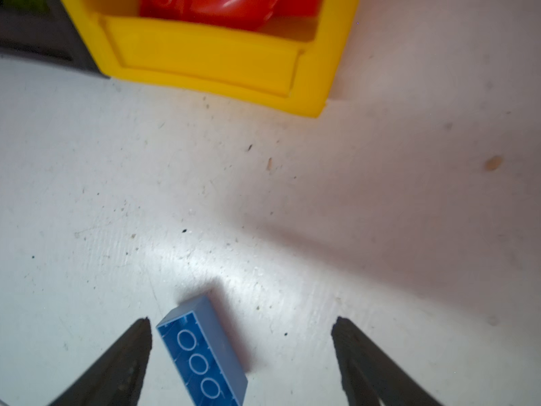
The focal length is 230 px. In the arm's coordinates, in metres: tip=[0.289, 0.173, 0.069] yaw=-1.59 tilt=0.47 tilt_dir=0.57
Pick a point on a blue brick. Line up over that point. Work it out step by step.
Blue brick: at (190, 329)
Going straight down, the gripper lands at: (260, 276)
Offset right in the picture ≈ -0.041 m
Offset up in the picture ≈ -0.030 m
Picture right, in the arm's axes = (cos(yaw), sin(yaw)) = (cos(-1.59), sin(-1.59)) = (-0.019, -1.000)
Picture up, in the arm's axes = (-sin(yaw), cos(yaw)) = (1.000, -0.019)
Move = offset right * picture right + offset up * picture up = -0.041 * (-0.019, -1.000) + (-0.030) * (1.000, -0.019) = (-0.029, 0.042) m
Target = tip + move = (0.289, 0.173) + (-0.029, 0.042) = (0.260, 0.215) m
Length of the move = sqrt((-0.029)^2 + 0.042^2) = 0.051 m
Already lined up (within 0.02 m)? 0.051 >= 0.02, so no
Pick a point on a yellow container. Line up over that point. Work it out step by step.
Yellow container: at (273, 66)
Going straight down, the gripper lands at: (260, 276)
Offset right in the picture ≈ 0.013 m
Offset up in the picture ≈ 0.103 m
Picture right, in the arm's axes = (cos(yaw), sin(yaw)) = (cos(-1.59), sin(-1.59)) = (-0.019, -1.000)
Picture up, in the arm's axes = (-sin(yaw), cos(yaw)) = (1.000, -0.019)
Move = offset right * picture right + offset up * picture up = 0.013 * (-0.019, -1.000) + 0.103 * (1.000, -0.019) = (0.103, -0.015) m
Target = tip + move = (0.289, 0.173) + (0.103, -0.015) = (0.392, 0.158) m
Length of the move = sqrt(0.103^2 + (-0.015)^2) = 0.104 m
Already lined up (within 0.02 m)? 0.104 >= 0.02, so no
